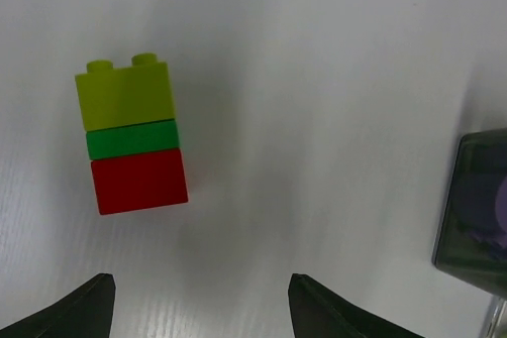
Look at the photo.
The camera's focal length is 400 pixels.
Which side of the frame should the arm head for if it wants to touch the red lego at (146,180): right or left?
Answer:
left
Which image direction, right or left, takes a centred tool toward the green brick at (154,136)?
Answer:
left
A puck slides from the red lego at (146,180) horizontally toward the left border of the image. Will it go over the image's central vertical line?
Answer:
no
